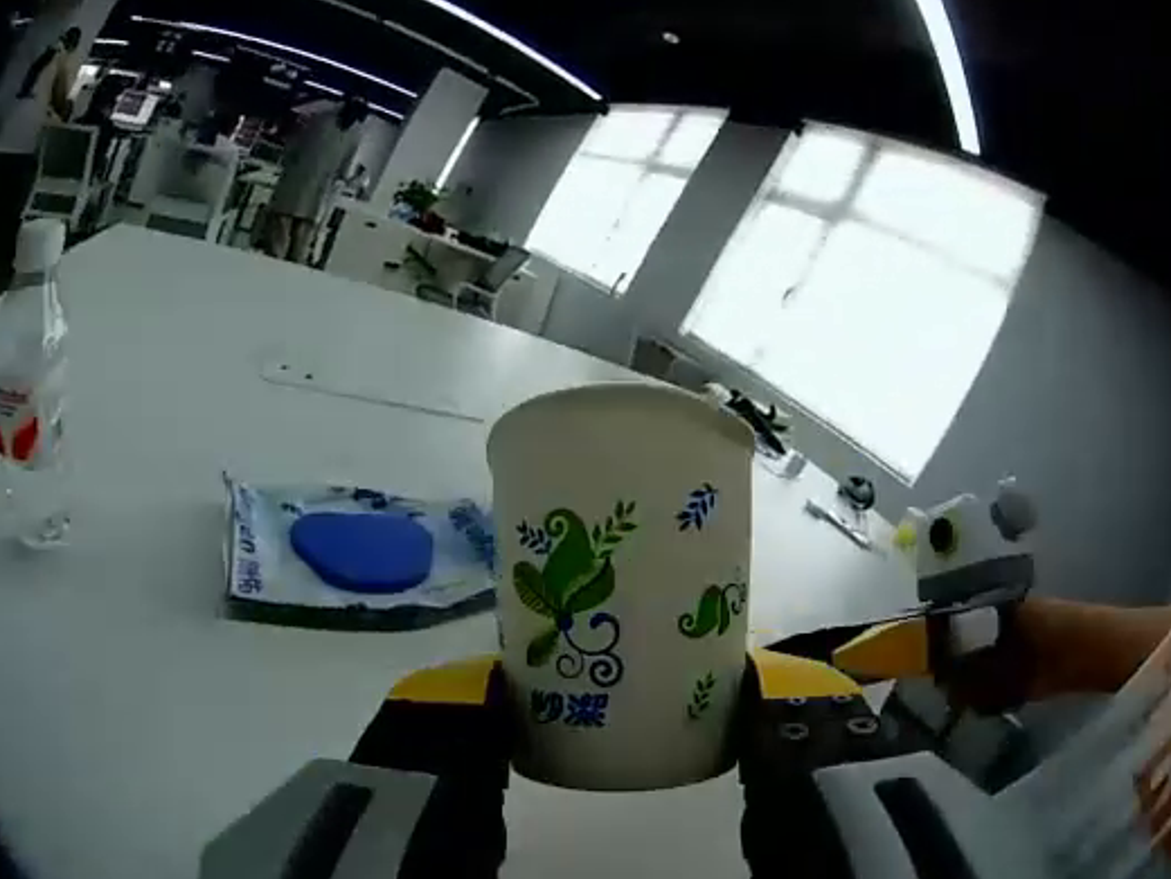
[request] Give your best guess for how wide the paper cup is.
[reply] 5.3cm.
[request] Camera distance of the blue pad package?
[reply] 27.4cm.
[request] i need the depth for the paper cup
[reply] 9.0cm.
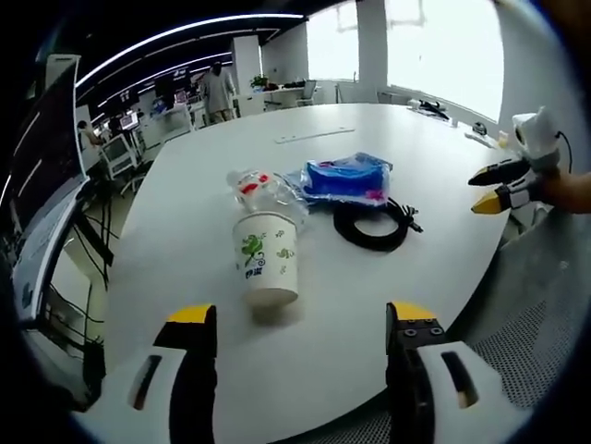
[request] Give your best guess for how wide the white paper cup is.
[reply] 5.7cm.
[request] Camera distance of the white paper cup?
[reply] 18.2cm.
